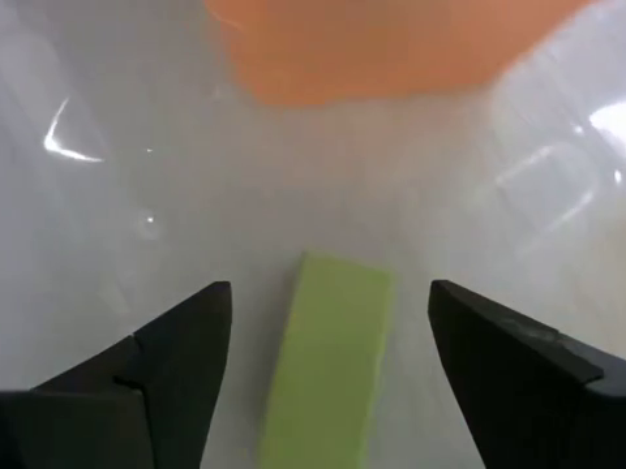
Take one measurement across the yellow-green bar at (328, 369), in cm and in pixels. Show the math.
Real size ≈ 2.8 cm
Opposite edges: (278, 359), (377, 379)
Size in pixels = √((377 - 278)² + (379 - 359)²) = 101 px
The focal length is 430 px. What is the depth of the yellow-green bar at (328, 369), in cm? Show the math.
Depth = focal length · real size / size in pixels = 430 · 2.8 / 101 = 11.9 cm
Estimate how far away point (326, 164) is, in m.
0.152
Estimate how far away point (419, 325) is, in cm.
13.9
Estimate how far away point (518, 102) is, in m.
0.167
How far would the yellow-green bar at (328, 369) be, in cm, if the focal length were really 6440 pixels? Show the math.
Depth = focal length · real size / size in pixels = 6440 · 2.8 / 101 = 178.5 cm
